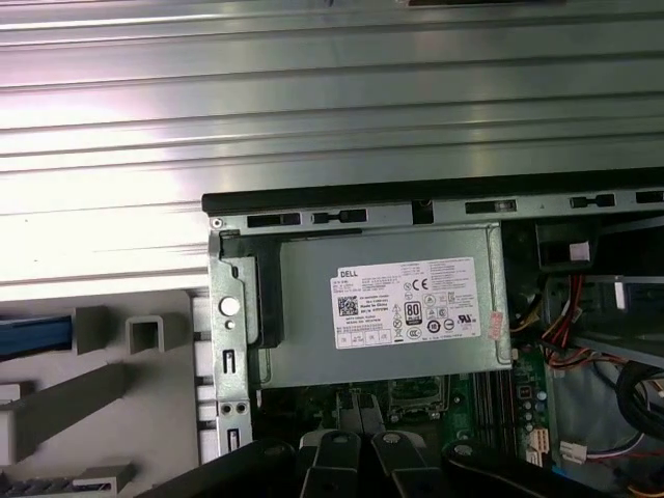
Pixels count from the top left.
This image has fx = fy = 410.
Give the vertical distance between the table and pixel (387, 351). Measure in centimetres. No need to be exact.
16
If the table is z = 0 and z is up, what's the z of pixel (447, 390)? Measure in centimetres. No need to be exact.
2
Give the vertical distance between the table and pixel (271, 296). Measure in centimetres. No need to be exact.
16
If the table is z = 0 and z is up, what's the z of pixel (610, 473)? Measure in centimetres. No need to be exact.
0
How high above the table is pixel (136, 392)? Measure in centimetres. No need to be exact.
0
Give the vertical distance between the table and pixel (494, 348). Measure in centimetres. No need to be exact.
16
